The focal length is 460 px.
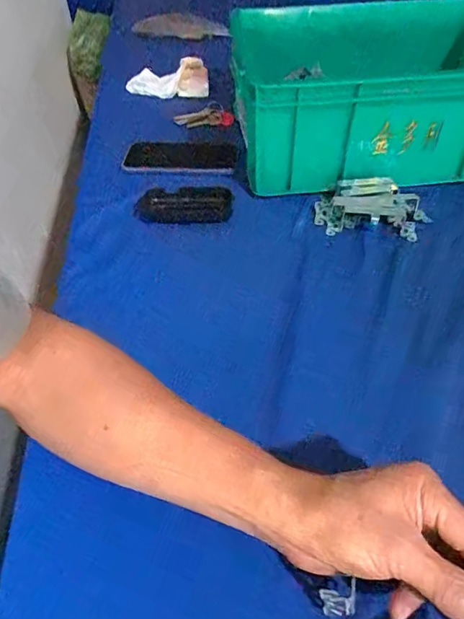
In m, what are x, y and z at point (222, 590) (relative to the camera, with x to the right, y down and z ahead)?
(-0.007, 0.190, 0.315)

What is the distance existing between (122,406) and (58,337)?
73 millimetres

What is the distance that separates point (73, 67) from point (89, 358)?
142.4 cm

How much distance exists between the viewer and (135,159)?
2.247 ft

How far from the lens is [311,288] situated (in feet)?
1.979

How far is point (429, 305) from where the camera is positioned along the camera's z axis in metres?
0.575

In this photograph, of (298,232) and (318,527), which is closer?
(318,527)

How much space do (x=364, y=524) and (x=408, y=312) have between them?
37.1 centimetres

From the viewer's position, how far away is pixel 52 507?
344 mm

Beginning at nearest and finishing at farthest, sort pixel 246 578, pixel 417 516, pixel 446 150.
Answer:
pixel 417 516
pixel 246 578
pixel 446 150

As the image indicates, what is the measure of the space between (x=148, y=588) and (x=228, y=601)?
0.056 metres

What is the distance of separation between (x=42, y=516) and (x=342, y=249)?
42.8cm

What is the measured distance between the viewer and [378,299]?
585 millimetres

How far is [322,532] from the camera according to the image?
26.8cm

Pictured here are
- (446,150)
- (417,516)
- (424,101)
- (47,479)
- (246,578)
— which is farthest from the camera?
(446,150)

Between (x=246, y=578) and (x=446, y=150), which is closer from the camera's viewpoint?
(x=246, y=578)

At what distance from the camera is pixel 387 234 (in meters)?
0.558

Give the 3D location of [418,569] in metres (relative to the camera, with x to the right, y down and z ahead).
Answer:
(0.100, 0.140, 0.250)

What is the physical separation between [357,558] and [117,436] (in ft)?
0.564

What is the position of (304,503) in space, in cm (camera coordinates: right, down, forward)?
(4.3, 11.6, 27.7)

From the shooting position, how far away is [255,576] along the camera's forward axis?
31.5 centimetres

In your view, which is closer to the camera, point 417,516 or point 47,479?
point 417,516

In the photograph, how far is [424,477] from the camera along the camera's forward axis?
10.73 inches
